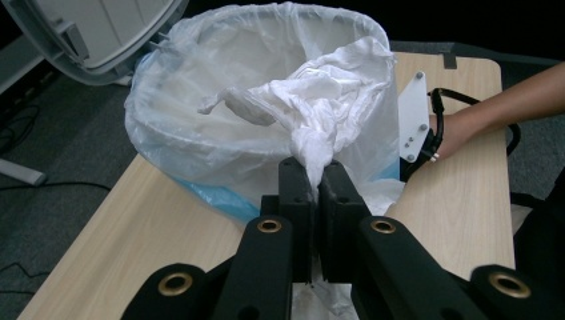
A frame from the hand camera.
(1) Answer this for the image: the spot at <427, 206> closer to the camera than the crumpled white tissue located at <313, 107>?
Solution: no
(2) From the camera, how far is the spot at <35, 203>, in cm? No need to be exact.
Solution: 139 centimetres
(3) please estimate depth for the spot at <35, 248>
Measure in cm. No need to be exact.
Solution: 125 centimetres
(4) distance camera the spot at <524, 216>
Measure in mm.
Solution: 468 millimetres
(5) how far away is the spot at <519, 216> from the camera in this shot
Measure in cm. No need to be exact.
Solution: 47 centimetres
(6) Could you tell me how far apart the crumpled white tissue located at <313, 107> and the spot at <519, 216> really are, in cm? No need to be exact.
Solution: 52 centimetres
